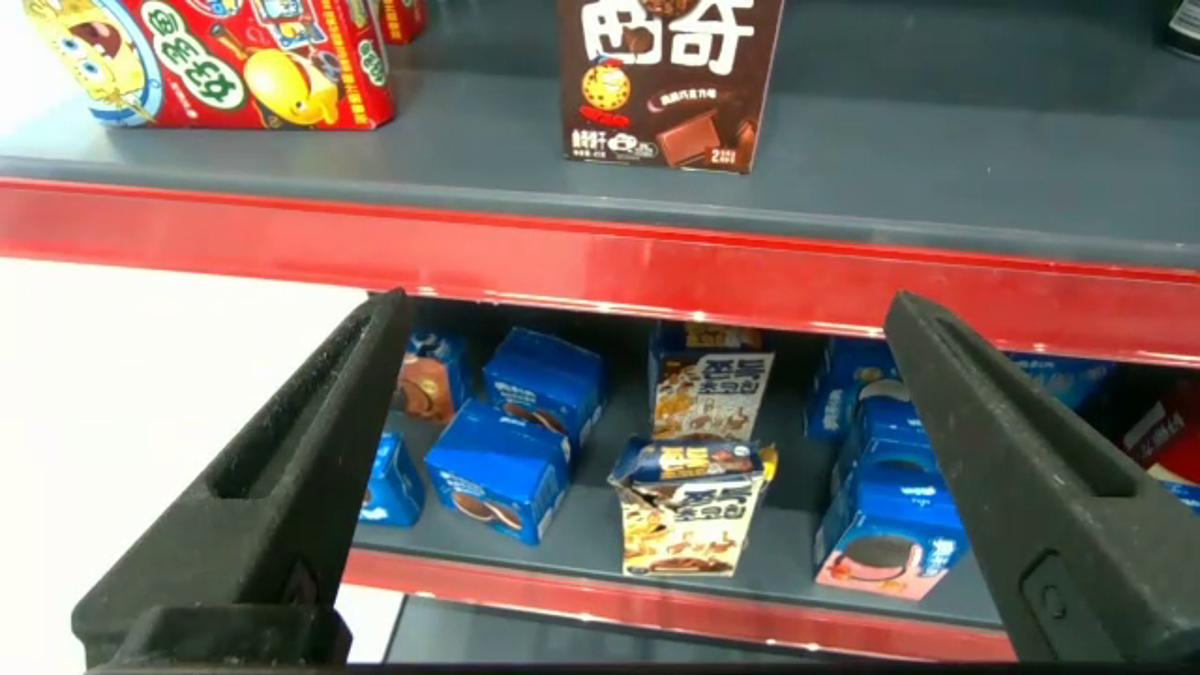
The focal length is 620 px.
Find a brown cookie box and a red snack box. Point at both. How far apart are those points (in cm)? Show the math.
Brown cookie box: pixel (670, 75), depth ≈ 25.3 cm
Red snack box: pixel (227, 55), depth ≈ 27.8 cm
Difference across the image ≈ 20.1 cm
Depth difference = 27.8 - 25.3 = 2.5 cm
Straight-line distance = √(difference across the image² + depth difference²) = √(20.1² + 2.5²) = 20.3 cm
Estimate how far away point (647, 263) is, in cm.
26.2
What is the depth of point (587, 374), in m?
0.605
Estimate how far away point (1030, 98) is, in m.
0.337
